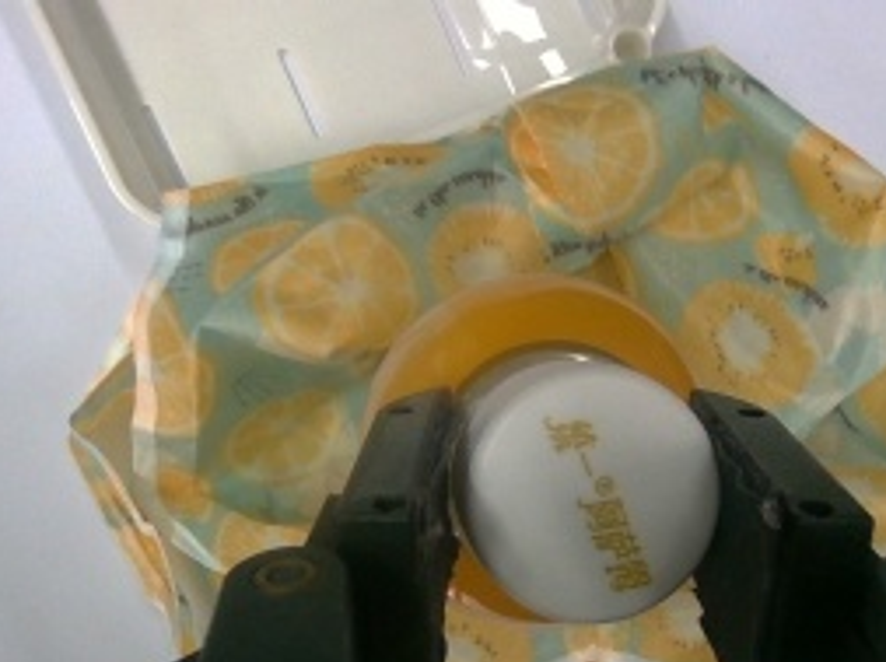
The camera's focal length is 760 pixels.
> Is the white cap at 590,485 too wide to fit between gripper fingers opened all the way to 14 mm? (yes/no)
yes
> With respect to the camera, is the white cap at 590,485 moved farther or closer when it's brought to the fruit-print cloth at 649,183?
farther
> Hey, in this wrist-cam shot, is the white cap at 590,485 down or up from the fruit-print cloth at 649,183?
down
